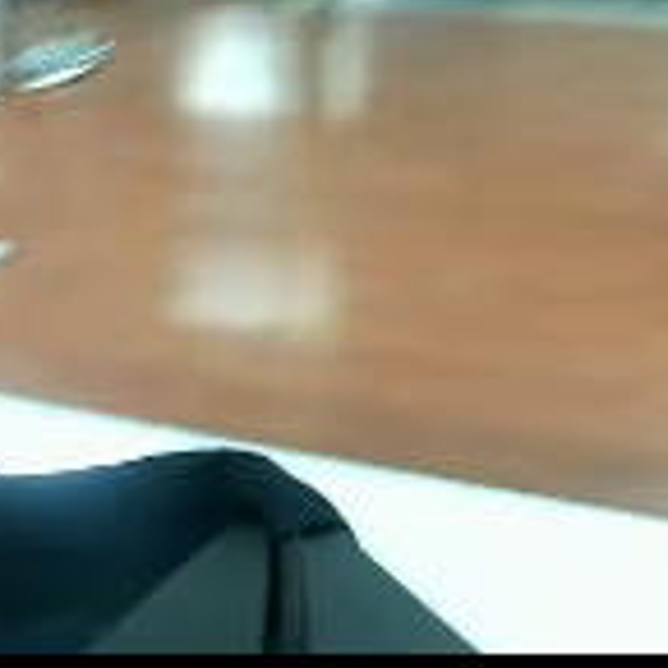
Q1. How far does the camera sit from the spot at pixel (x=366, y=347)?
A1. 1.02 meters

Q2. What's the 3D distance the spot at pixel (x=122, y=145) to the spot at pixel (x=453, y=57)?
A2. 0.46 meters

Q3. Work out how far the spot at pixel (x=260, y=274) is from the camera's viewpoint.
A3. 1.11 meters

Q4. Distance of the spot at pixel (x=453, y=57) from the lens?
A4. 1.43 meters

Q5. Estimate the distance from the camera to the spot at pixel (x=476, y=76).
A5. 1.40 meters

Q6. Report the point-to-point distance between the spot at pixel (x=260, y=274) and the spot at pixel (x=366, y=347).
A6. 0.16 meters

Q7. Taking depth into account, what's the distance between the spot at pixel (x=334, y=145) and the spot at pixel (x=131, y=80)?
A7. 0.33 meters

